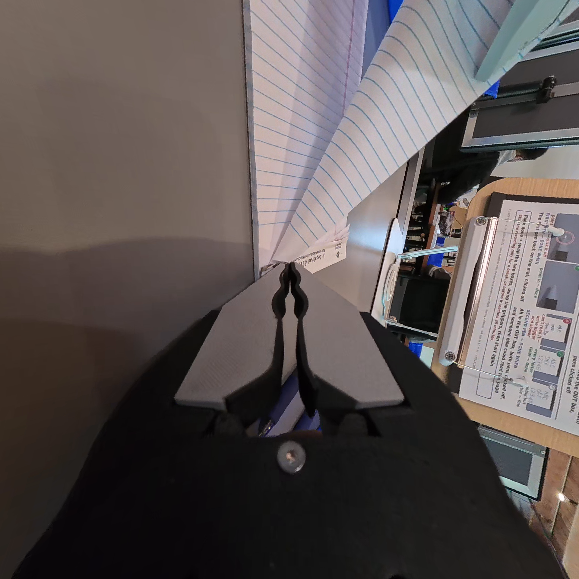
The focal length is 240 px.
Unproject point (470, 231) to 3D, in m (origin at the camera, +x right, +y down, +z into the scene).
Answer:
(0.252, -0.080, 0.338)

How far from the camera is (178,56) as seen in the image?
0.082 m

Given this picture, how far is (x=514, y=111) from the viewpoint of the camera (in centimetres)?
64.4

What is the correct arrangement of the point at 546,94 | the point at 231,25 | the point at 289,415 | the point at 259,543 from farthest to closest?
the point at 546,94 → the point at 289,415 → the point at 231,25 → the point at 259,543

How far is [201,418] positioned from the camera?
6.0 cm

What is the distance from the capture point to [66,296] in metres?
0.069

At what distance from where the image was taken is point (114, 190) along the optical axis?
73 mm

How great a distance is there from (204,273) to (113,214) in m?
0.040

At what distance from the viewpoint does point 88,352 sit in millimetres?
76

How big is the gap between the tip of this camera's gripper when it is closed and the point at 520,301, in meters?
0.351

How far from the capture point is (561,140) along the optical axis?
595 mm

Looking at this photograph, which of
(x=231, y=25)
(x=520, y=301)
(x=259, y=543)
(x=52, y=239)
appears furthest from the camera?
(x=520, y=301)

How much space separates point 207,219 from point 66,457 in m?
0.093

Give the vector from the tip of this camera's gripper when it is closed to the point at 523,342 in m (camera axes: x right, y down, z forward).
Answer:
(0.305, 0.084, 0.163)

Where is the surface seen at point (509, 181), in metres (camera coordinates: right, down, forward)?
(0.312, -0.152, 0.344)

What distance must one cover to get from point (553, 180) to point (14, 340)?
1.720 ft

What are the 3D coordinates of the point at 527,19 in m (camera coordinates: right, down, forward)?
(0.097, -0.110, 0.099)

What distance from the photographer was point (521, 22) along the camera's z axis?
10.0cm

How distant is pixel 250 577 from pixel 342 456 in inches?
0.91

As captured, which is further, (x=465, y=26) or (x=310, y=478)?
(x=465, y=26)

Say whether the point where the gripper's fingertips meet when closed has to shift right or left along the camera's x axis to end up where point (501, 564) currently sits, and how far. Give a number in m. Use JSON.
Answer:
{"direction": "right", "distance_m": 0.033}

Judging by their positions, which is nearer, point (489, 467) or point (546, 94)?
point (489, 467)

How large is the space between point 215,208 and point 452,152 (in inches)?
91.18

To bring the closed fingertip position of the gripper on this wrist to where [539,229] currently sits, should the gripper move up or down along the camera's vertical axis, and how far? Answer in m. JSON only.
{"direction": "up", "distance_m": 0.066}

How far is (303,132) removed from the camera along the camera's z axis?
148 mm

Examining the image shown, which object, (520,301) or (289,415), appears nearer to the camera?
(289,415)

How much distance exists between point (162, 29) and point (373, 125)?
102 millimetres
